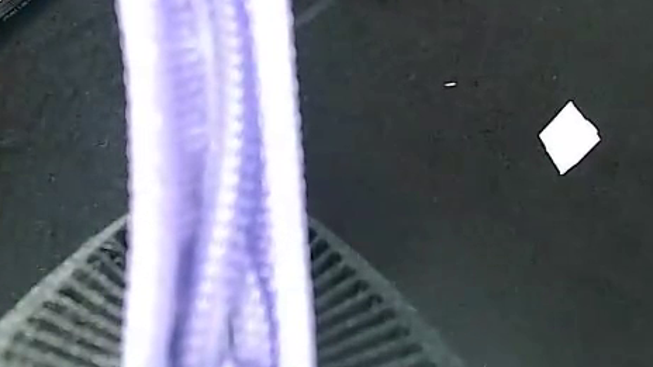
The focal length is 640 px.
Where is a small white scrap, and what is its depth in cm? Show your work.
Pixel: (570, 139)
Opposite edges: (549, 156), (586, 119)
Size in pixels = sqrt((586 - 549)**2 + (156 - 119)**2) = 52 px
True size ~ 2.2 cm
Distance from the camera = focal length * true size / size in pixels = 640 * 2.2 / 52 = 27.1 cm
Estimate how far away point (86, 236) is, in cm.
25.1
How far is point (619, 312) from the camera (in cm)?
26.7
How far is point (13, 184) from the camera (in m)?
0.248
